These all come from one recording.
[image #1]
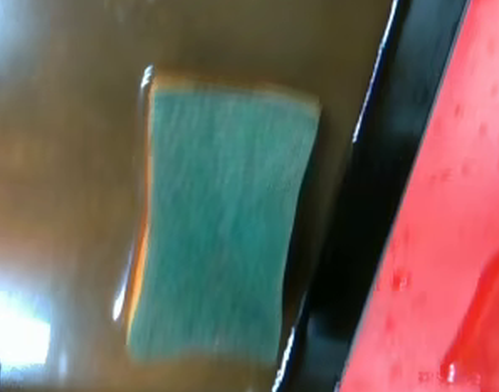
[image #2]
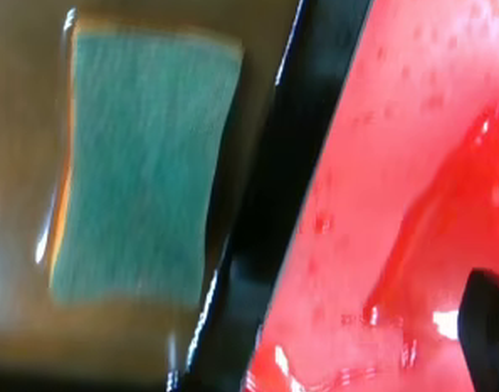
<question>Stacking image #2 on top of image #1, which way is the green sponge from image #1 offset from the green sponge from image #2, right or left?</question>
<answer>right</answer>
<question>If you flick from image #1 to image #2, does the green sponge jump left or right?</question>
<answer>left</answer>
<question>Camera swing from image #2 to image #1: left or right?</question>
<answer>left</answer>
